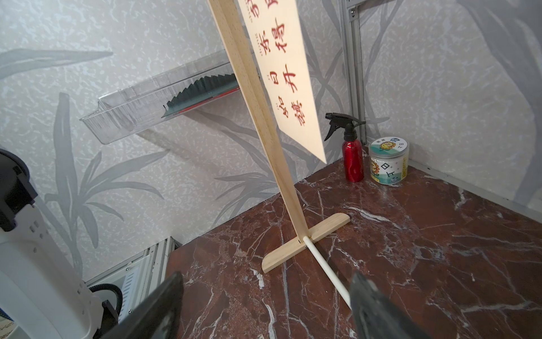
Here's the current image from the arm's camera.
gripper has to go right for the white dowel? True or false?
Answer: True
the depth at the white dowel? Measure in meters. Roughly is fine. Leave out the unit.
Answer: 0.36
